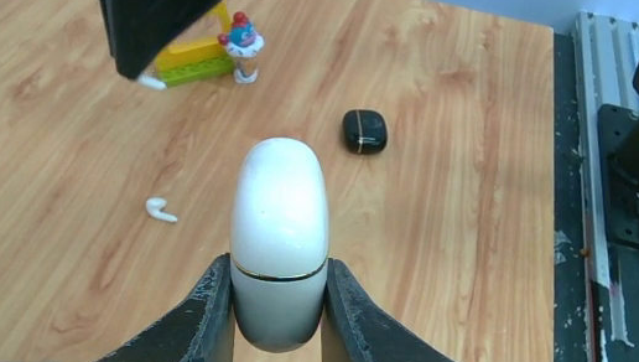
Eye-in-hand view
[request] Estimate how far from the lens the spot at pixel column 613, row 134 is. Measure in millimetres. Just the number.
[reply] 600
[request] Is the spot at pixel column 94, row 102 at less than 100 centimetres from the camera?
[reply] Yes.
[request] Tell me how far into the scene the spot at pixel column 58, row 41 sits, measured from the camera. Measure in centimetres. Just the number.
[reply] 61.2
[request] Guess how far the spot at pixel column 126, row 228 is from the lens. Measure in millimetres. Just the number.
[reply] 455
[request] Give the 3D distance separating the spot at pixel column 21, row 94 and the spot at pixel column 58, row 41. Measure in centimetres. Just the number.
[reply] 9.7
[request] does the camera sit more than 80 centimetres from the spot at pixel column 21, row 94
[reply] No.
